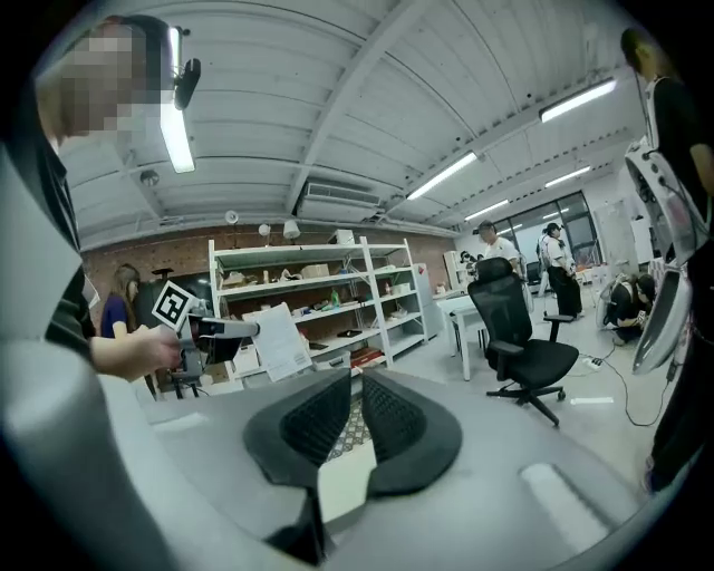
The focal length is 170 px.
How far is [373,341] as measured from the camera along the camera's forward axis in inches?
113.60

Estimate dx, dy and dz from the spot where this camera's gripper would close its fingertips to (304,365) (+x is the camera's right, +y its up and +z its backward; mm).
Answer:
(-99, -104, -202)

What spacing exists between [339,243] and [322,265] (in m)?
0.499

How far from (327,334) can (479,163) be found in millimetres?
3911

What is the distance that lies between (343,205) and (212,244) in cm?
185.6

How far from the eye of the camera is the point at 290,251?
1.937 metres

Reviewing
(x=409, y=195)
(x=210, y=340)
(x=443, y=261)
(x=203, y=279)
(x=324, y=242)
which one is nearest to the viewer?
(x=210, y=340)

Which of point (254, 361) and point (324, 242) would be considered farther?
point (324, 242)

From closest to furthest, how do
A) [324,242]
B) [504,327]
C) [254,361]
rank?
[504,327], [254,361], [324,242]

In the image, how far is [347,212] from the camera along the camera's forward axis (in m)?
2.698

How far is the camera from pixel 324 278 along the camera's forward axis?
2021mm

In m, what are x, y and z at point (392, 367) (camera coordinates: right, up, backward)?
(0.502, -1.183, -2.280)

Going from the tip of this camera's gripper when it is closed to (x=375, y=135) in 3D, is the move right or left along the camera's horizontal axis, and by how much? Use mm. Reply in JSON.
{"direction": "right", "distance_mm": 217}

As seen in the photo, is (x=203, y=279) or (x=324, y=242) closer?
(x=203, y=279)

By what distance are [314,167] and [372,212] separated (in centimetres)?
141.2

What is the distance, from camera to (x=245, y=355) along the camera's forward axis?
1.421 metres

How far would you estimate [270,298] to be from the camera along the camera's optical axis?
220.5 centimetres

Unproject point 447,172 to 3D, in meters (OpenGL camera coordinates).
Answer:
(1.224, 1.543, -1.868)

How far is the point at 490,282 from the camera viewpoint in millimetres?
1081

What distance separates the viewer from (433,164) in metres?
2.211

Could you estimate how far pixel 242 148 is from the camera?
1.304m

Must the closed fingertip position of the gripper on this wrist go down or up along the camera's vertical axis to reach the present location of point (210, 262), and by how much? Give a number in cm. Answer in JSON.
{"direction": "up", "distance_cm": 29.0}

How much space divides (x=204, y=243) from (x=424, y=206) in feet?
14.451

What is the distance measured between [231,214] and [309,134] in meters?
1.222

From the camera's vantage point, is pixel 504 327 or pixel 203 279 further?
pixel 203 279

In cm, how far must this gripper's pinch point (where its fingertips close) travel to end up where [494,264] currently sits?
144.5

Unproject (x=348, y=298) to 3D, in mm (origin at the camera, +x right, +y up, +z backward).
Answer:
(-152, -211, -2859)
